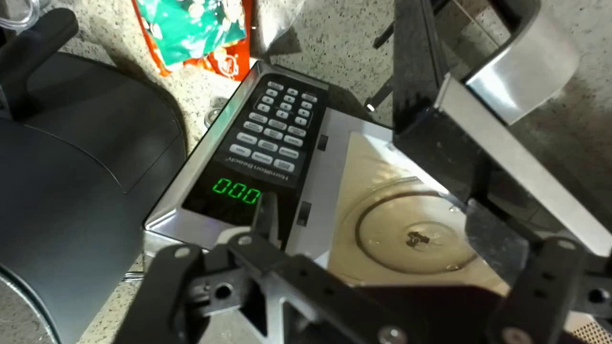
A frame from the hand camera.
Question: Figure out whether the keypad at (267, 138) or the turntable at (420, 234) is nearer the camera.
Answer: keypad

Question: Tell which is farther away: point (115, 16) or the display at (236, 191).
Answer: point (115, 16)

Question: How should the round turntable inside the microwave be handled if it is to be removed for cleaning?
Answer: Allow it to cool, then lift it out level with a firm grip on its edges.

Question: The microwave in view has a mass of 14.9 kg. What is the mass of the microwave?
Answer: 14.9 kg

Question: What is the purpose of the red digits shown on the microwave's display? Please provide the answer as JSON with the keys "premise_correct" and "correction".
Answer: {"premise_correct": false, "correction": "The digits on the microwave's display are green, not red."}

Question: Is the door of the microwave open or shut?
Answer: Open

